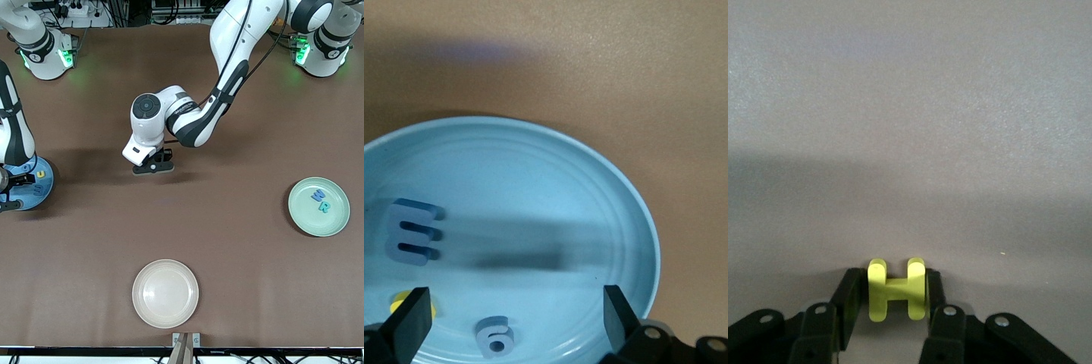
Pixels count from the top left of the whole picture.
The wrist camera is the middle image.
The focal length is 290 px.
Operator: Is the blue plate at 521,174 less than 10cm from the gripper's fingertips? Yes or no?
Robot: Yes.
